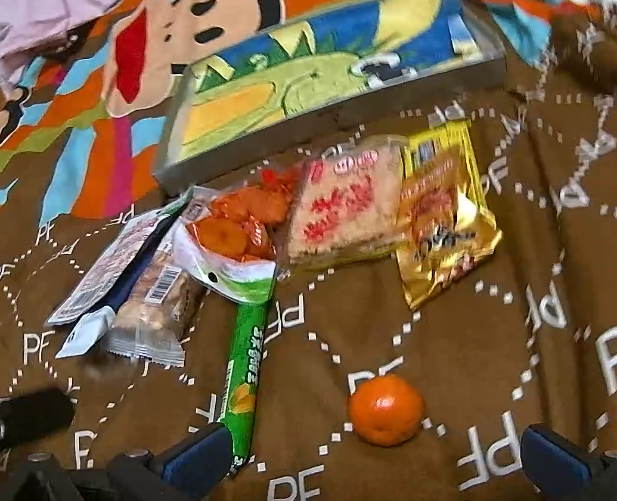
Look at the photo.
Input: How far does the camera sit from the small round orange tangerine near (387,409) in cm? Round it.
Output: 18
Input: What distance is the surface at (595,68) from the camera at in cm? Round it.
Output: 28
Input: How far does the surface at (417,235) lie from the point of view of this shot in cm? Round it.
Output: 25
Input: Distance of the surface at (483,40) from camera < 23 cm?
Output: nope
